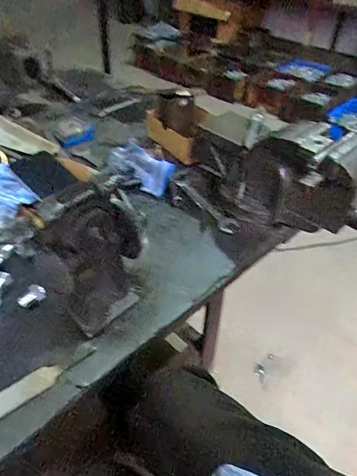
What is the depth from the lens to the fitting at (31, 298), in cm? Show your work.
Opposite edges: (42, 286), (21, 307)
Physical span across the view ≈ 3.7 cm
Apparent span = √((42 - 21)² + (307 - 286)²) = 30 px
Focal length ≈ 380 px
Depth = focal length · physical span / apparent span = 380 · 3.7 / 30 = 46.9 cm
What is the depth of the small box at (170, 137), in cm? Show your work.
Opposite edges: (146, 120), (191, 155)
Physical span across the view ≈ 11.8 cm
Apparent span = √((191 - 146)² + (155 - 120)²) = 57 px
Depth = focal length · physical span / apparent span = 380 · 11.8 / 57 = 78.7 cm
